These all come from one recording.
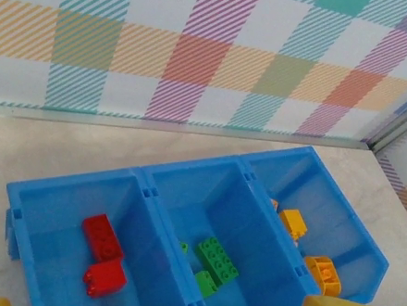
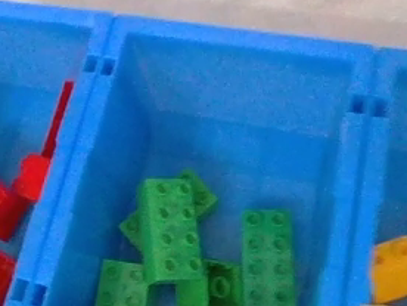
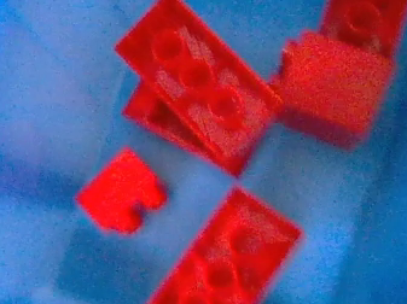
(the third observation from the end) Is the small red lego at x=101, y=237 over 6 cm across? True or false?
false
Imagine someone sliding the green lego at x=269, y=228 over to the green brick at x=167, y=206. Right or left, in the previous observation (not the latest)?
left
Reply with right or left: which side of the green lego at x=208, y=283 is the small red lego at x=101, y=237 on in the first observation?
left
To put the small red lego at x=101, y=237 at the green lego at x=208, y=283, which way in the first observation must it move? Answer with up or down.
down
